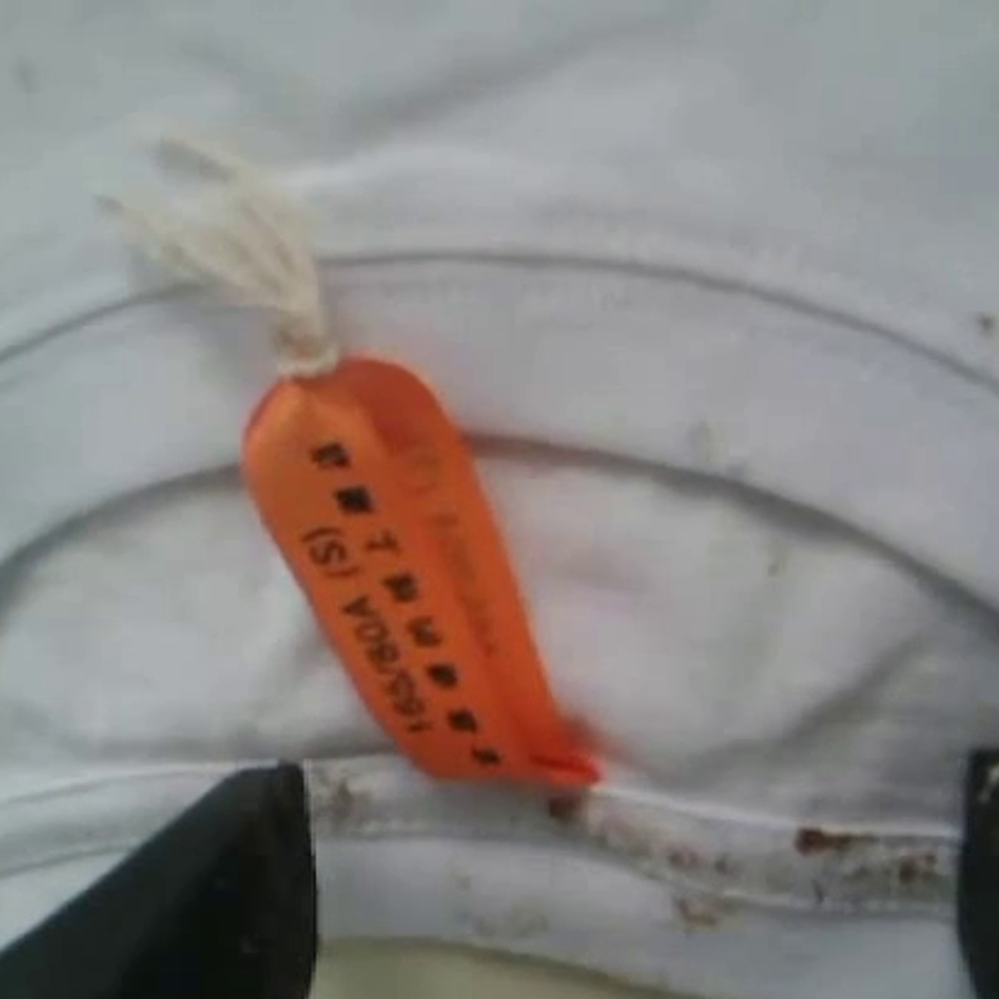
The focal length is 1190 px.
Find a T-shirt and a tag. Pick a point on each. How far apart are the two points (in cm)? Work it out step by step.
T-shirt: pixel (915, 363), depth: about 10.9 cm
Tag: pixel (360, 472), depth: about 11.1 cm
Offset across the image: about 5.2 cm
Depth offset = 11.1 - 10.9 = 0.2 cm
Straight-line distance = sqrt(offset across the image^2 + depth offset^2) = sqrt(5.2^2 + 0.2^2) = 5.2 cm
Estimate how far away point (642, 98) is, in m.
0.106
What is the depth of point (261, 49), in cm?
11.1
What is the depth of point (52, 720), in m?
0.141
